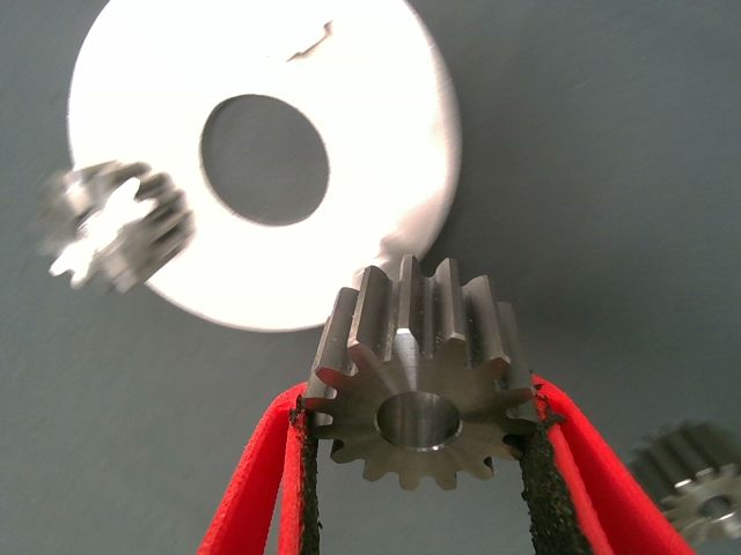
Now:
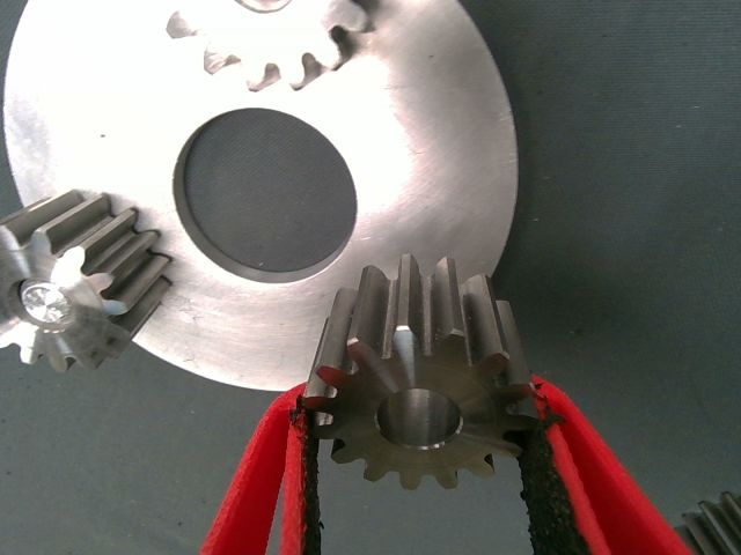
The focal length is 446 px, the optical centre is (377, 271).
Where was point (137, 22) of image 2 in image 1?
[175, 31]
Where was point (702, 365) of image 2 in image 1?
[628, 307]
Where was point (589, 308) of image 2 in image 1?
[527, 255]
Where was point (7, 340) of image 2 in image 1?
[63, 264]
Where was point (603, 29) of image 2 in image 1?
[511, 32]
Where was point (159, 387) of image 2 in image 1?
[175, 335]
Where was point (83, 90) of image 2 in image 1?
[133, 81]
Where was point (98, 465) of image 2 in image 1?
[119, 414]
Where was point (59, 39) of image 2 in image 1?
[119, 45]
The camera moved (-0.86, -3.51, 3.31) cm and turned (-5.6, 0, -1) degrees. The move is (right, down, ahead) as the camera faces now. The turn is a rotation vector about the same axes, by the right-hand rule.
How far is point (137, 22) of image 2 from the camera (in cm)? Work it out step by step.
In image 1: (175, 31)
Lens distortion: small
With the camera's turn undone = (175, 31) rotated by (5.6, 0, 1) degrees = (168, -32)
Disparity in y = -32 - 22 = -54 px
Pixels from centre = -32 - 271 = -303 px
Depth = (focal length × move down - pixels from centre × move ahead) / disparity = (446 × (-3.51) - (-303) × 3.31) / (-54) = (-1565.46 - (-1002.93)) / (-54) = -562.53 / (-54) = 10.4 cm
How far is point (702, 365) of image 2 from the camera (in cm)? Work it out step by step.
In image 1: (628, 307)
Lens distortion: small
With the camera's turn undone = (628, 307) rotated by (5.6, 0, 1) degrees = (627, 268)
Disparity in y = 268 - 365 = -97 px
Pixels from centre = 268 - 271 = -3 px
Depth = (focal length × move down - pixels from centre × move ahead) / disparity = (446 × (-3.51) - (-3) × 3.31) / (-97) = (-1565.46 - (-9.93)) / (-97) = -1555.53 / (-97) = 16.0 cm
